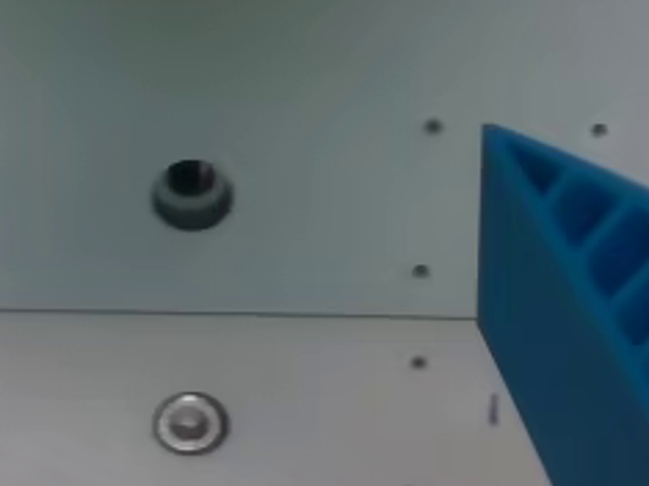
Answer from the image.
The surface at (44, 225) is 0 millimeters above the tabletop.
